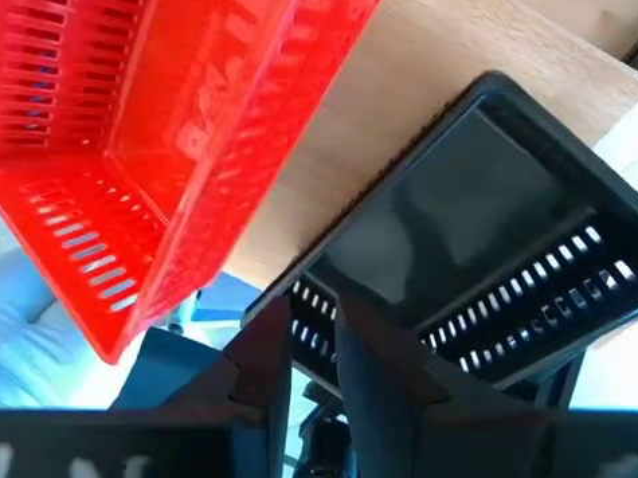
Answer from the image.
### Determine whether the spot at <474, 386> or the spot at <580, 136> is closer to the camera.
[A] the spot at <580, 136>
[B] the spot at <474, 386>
[B] the spot at <474, 386>

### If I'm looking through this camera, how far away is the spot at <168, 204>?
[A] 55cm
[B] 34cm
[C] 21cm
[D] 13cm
[C] 21cm

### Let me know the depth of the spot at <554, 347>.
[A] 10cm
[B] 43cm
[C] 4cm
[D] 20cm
[D] 20cm

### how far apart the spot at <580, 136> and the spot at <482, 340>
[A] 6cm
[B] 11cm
[B] 11cm

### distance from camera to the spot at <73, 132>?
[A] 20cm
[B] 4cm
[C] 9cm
[A] 20cm

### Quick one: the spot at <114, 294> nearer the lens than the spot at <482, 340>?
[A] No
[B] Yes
[B] Yes

